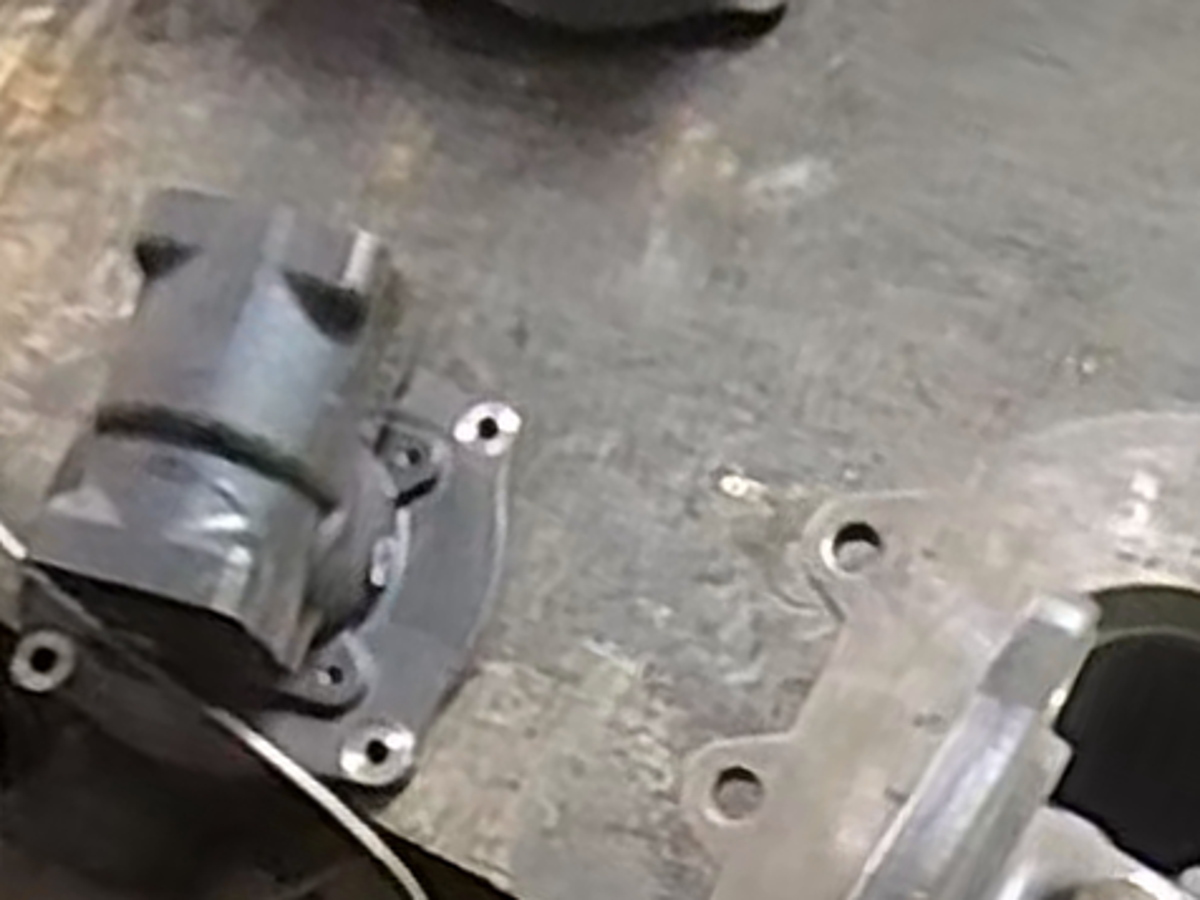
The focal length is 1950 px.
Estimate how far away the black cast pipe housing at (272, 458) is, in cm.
61.1
